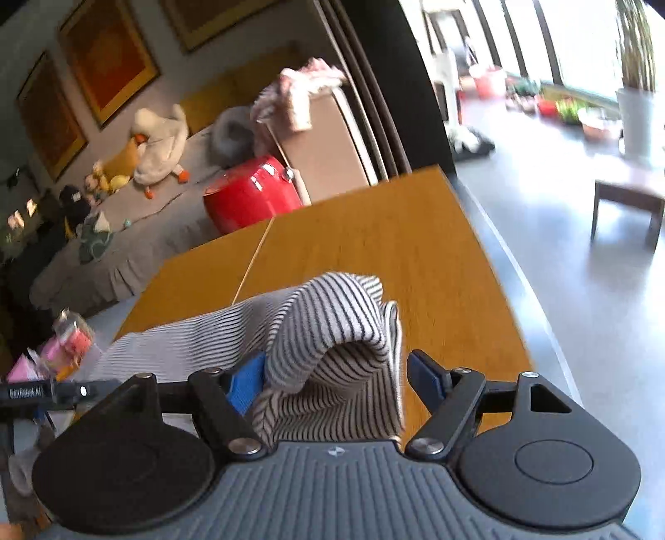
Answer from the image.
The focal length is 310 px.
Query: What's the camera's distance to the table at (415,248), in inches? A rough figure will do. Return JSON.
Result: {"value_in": 11}
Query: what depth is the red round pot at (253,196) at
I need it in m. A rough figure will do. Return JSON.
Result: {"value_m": 0.74}
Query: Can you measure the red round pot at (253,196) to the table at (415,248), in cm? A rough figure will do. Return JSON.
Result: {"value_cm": 57}
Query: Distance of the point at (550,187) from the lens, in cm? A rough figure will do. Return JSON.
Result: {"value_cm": 115}
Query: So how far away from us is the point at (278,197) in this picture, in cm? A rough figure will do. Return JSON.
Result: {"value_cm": 78}
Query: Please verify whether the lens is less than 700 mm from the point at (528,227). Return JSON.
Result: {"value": false}
